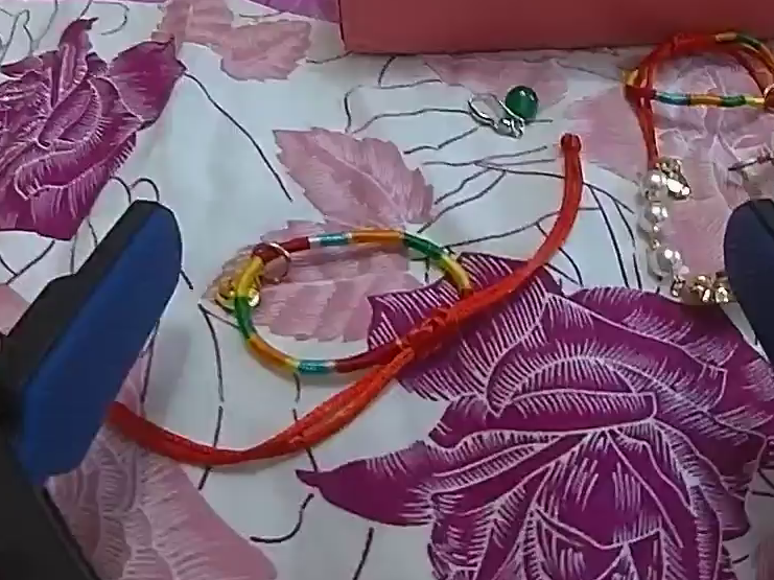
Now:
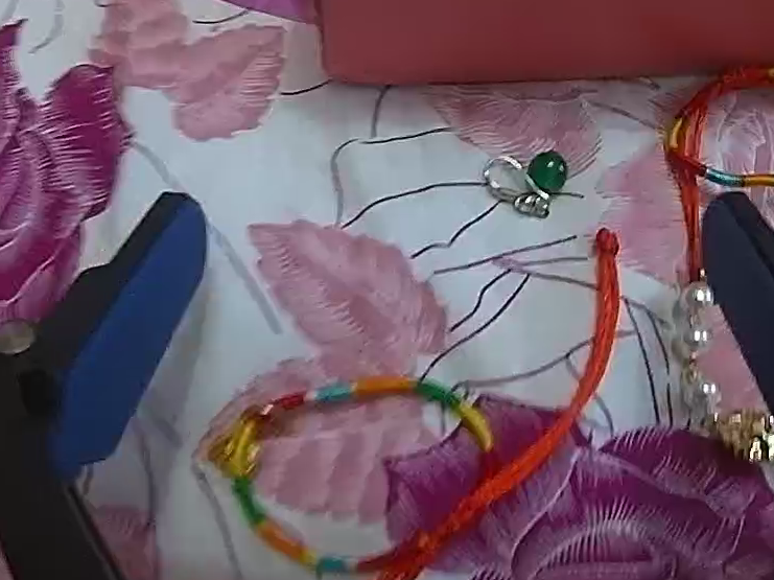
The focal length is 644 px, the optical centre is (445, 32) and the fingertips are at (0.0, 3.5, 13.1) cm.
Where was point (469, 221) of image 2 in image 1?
[455, 136]
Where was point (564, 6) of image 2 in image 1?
out of view
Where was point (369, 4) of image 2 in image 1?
out of view
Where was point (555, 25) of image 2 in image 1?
out of view
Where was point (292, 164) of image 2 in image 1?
[312, 98]
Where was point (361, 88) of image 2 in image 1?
[372, 57]
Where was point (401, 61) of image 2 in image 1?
[404, 30]
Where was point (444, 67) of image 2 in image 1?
[438, 37]
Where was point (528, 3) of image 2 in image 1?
out of view
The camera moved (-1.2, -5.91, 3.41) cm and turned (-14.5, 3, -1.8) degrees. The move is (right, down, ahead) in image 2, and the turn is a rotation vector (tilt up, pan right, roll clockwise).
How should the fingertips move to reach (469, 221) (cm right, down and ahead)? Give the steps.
In image 1: (455, 136)
Lens distortion: small
Corrected for the turn = (455, 136) rotated by (14.5, -3, 1.8) degrees = (420, -28)
Parallax in y = -28 - 221 = -249 px
Pixels from centre = -28 - 32 = -60 px
Depth = (focal length * move down - pixels from centre * move ahead) / parallax = (644 * (-5.91) - (-60) * 3.41) / (-249) = (-3806.04 - (-204.6)) / (-249) = -3601.44 / (-249) = 14.5 cm
Right of the camera: about 0.6 cm
Down from the camera: about 4.4 cm
Offset = (right, down, depth) - fingertips = (0.6, 4.4, 14.5) - (0.0, 3.5, 13.1) = (0.6, 0.9, 1.4) cm
Between the fingers? maybe
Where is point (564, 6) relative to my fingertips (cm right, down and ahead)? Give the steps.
In image 1: out of view, so can't triangulate
Depth: about 14.4 cm
Right of the camera = (x - centre x) * depth / focal length = (564 - 445) * 14.4 / 644 = 2.7 cm
Down from the camera = (y - centre y) * depth / focal length = (6 - 32) * 14.4 / 644 = -0.6 cm
Offset = (right, down, depth) - fingertips = (2.7, -0.6, 14.4) - (0.0, 3.5, 13.1) = (2.7, -4.1, 1.3) cm
Between the fingers? no
